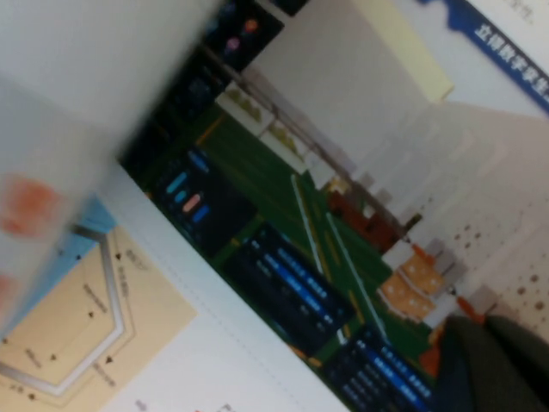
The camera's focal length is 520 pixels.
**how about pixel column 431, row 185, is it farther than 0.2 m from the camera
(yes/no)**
no

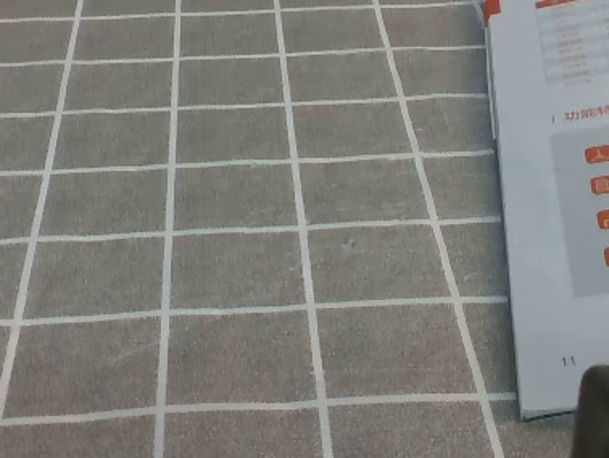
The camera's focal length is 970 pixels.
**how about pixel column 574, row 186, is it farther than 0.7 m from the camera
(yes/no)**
no

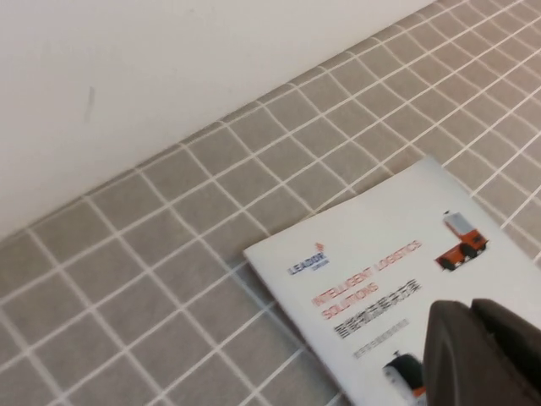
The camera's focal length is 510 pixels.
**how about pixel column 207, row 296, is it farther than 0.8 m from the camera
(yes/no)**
no

